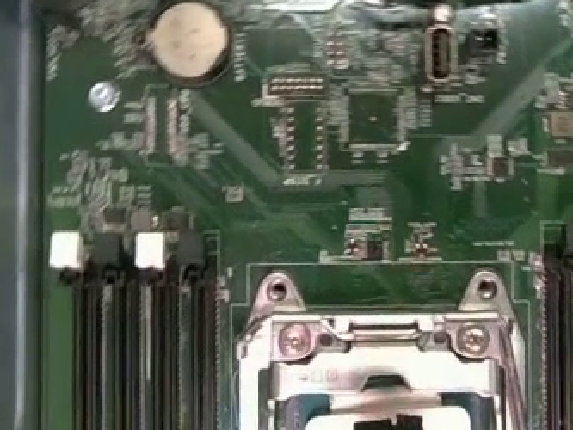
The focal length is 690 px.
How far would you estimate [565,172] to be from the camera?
0.587ft

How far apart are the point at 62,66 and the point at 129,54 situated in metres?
0.018

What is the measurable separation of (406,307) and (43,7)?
122 mm

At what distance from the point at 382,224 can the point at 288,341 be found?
3.9 centimetres

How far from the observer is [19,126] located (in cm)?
18.0

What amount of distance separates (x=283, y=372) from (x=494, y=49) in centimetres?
10.3

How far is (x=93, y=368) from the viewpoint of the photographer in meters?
0.186

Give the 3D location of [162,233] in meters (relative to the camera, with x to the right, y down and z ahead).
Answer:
(-0.029, 0.004, 0.168)

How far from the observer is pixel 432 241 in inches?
7.17

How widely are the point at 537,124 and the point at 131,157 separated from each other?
0.110m

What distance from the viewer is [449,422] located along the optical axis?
174mm

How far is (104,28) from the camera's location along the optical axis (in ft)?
0.612

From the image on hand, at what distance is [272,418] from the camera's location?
7.17 inches

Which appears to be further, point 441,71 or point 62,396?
point 62,396

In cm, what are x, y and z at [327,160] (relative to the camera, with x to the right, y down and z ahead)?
(1.1, -1.5, 18.3)

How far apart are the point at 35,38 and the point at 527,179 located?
137 millimetres

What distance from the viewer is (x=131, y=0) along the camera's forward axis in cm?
18.6

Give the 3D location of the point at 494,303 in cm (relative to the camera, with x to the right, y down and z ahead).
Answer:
(5.6, 2.4, 18.0)

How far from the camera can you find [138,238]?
169 mm
